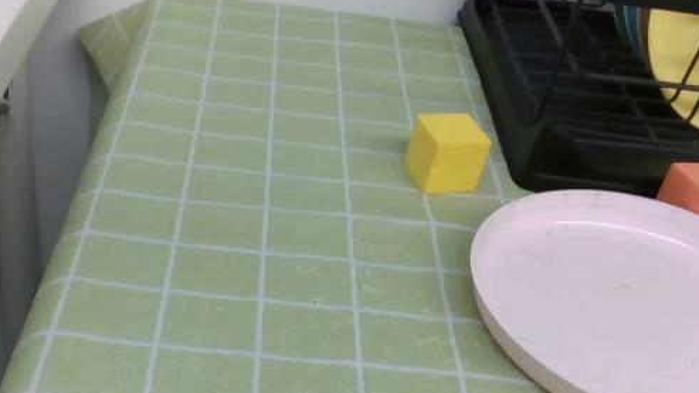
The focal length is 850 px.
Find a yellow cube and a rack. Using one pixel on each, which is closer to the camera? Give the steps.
Yellow cube: pixel (450, 148), depth ≈ 52.5 cm
Rack: pixel (584, 117), depth ≈ 59.5 cm
Compare the depths: 52.5 < 59.5
Answer: yellow cube
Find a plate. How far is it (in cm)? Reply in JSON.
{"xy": [594, 283], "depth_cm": 48.3}
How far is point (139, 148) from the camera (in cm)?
56.2
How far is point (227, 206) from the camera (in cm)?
51.6
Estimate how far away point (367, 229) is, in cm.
50.8
